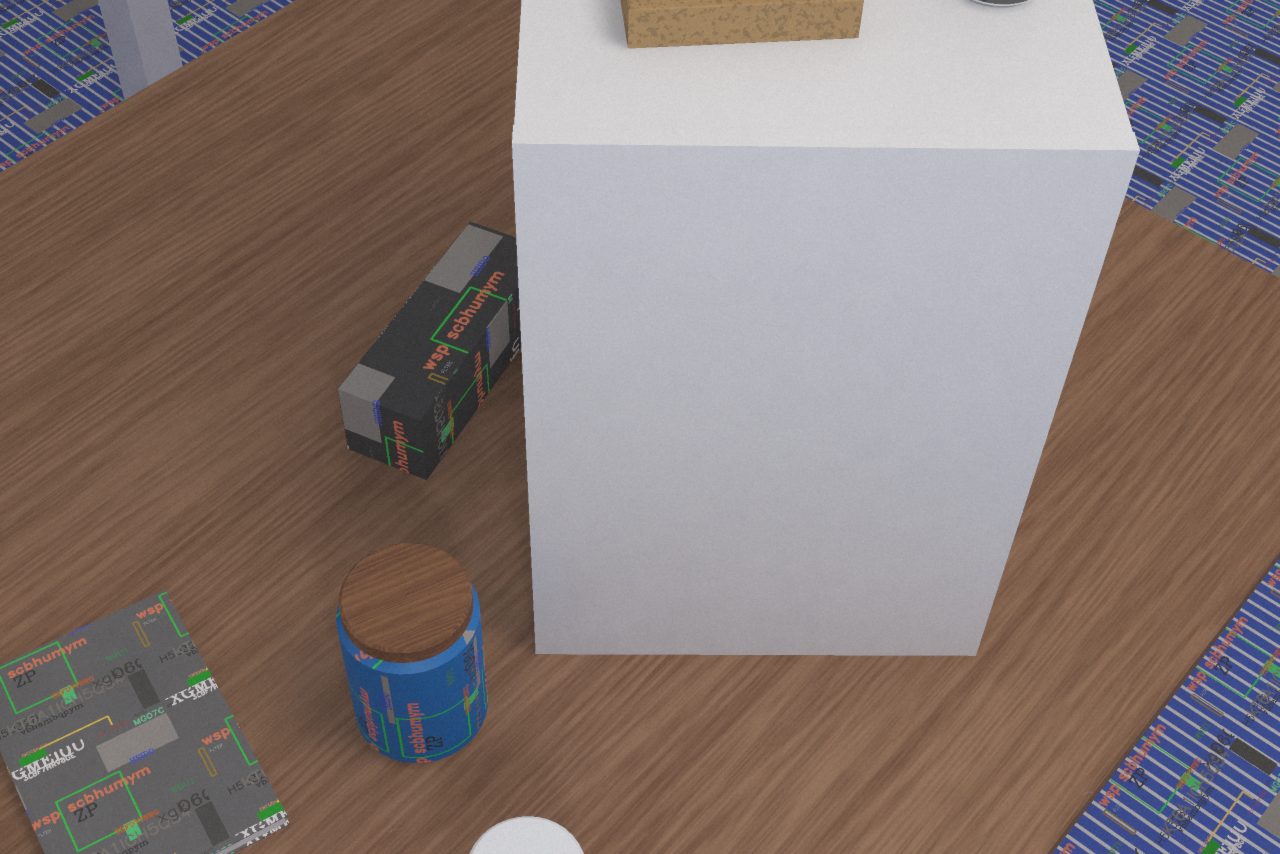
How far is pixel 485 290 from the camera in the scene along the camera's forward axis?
128.1 cm

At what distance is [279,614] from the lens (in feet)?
3.842

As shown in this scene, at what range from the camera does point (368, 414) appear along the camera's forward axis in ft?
4.005

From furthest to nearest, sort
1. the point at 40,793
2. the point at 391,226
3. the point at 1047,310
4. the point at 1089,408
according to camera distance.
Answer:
the point at 391,226 → the point at 1089,408 → the point at 40,793 → the point at 1047,310

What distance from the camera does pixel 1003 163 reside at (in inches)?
32.30

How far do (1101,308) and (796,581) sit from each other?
1.470 feet

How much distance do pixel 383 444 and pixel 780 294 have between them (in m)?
0.448

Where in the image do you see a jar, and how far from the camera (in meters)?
[413,652], 0.999 meters

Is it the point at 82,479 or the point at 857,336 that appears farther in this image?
the point at 82,479

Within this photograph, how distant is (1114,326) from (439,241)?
56.3 centimetres

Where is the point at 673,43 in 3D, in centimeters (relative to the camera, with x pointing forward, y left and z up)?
(85.7, -1.7, 19.6)

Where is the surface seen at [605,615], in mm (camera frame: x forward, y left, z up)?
(1119, 23, -126)

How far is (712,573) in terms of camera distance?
1.083 metres

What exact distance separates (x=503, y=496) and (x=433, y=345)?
123mm

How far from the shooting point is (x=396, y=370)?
1.227m

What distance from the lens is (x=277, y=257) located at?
1.399 metres

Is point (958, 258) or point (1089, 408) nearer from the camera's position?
point (958, 258)

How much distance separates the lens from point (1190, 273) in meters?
1.411
